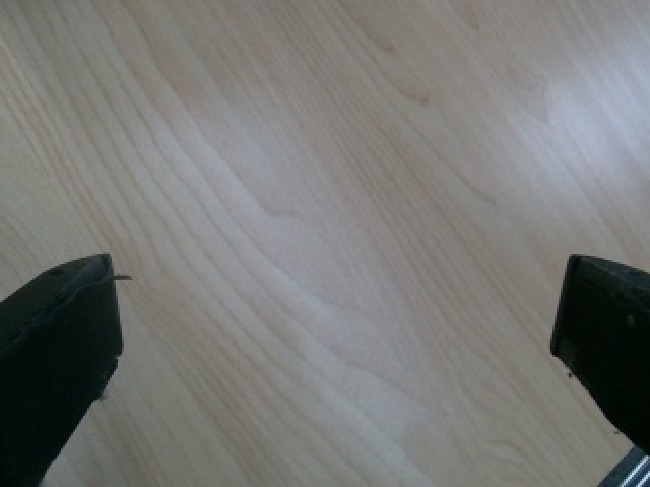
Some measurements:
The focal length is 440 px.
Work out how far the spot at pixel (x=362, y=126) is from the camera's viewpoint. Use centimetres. 23 cm.
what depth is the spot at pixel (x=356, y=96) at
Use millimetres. 229 mm.
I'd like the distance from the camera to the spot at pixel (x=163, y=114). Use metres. 0.20 m.
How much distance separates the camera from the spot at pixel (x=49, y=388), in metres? 0.07 m.
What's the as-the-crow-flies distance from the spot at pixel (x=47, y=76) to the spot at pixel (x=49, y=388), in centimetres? 17 cm.
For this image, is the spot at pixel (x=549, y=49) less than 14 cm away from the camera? No.
